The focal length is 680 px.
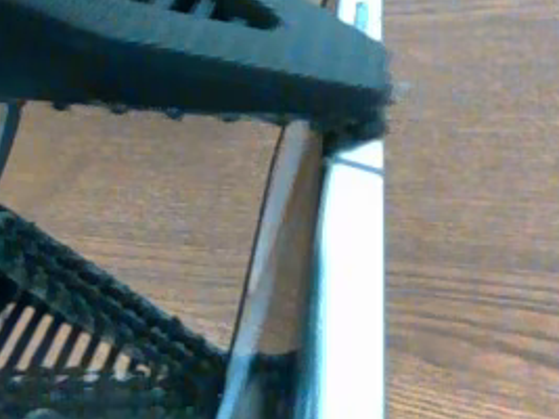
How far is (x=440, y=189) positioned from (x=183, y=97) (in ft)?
0.842

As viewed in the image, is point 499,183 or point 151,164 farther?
point 151,164

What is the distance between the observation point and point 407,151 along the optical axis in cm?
33.1

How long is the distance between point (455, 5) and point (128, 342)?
28.2 cm

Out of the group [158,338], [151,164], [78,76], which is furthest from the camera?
[151,164]

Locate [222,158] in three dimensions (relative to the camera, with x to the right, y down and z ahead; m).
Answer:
(-0.032, -0.028, 0.372)

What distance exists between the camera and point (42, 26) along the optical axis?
0.214 ft

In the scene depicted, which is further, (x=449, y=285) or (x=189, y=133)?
(x=189, y=133)

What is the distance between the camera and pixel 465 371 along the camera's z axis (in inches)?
11.02

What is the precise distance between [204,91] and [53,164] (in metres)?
0.375

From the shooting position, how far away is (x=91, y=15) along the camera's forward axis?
0.223 feet

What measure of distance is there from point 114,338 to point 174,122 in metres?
0.271

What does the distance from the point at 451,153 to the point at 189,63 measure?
0.266 metres

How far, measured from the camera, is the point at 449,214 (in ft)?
1.020

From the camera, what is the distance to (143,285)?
0.355 metres

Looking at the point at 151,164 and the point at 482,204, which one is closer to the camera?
the point at 482,204

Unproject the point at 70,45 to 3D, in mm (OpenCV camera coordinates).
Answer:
(-21, -17, 67)

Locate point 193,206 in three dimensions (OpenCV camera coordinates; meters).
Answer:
(-0.047, -0.002, 0.365)

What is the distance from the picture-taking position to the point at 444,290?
0.297 m

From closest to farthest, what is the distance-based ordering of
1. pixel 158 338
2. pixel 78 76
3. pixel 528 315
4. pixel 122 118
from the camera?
pixel 78 76, pixel 158 338, pixel 528 315, pixel 122 118

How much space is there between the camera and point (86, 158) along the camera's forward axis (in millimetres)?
414

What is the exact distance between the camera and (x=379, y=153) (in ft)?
0.267

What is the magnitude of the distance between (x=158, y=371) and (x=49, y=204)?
0.986 feet
